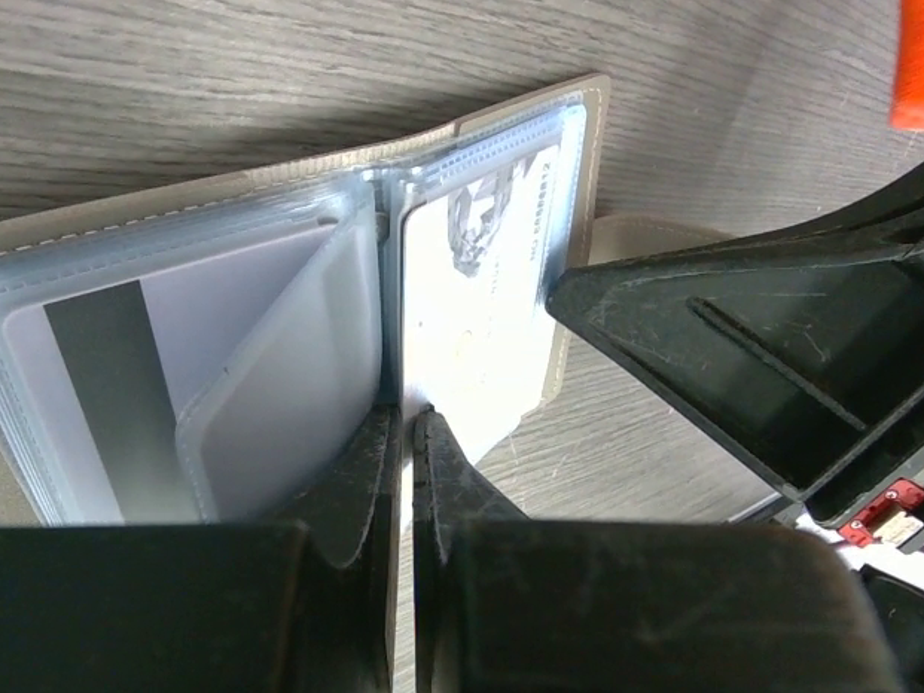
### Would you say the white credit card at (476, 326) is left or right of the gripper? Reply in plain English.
With the gripper as reference, the white credit card at (476, 326) sits to the right.

